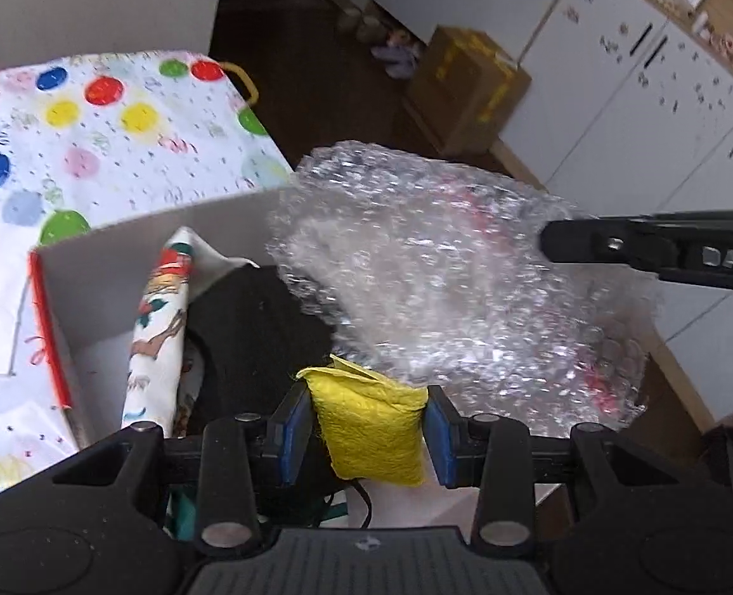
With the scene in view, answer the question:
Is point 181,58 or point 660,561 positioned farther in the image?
point 181,58

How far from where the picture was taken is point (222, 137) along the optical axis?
41.7 cm

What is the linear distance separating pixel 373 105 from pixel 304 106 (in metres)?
0.316

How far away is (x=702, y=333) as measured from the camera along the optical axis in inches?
55.91

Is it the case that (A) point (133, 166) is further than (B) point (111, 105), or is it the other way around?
(B) point (111, 105)

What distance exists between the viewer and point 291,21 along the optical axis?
2.068 meters

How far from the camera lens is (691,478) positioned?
6.5cm

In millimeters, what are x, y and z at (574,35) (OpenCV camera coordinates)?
(762, -947, 1416)

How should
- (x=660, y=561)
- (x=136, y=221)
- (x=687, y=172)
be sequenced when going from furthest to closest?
(x=687, y=172) → (x=136, y=221) → (x=660, y=561)

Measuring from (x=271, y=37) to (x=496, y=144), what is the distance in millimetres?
1134

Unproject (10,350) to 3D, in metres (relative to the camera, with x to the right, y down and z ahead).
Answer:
(-0.234, 0.037, 0.246)

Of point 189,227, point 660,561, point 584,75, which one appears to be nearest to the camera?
point 660,561

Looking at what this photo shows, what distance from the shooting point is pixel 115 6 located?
0.890 m

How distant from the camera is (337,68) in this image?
193.5 centimetres

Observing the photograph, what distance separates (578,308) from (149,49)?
1301mm

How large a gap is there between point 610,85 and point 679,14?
417 mm

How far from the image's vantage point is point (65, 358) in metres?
0.205

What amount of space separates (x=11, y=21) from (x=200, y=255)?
1093 mm

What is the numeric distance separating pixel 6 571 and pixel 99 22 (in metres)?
1.284

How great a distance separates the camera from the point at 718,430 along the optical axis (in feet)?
4.727

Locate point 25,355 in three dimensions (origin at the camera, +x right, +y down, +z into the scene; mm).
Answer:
(-223, 40, 250)

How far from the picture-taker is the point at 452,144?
5.755 ft

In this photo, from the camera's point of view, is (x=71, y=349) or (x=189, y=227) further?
(x=71, y=349)
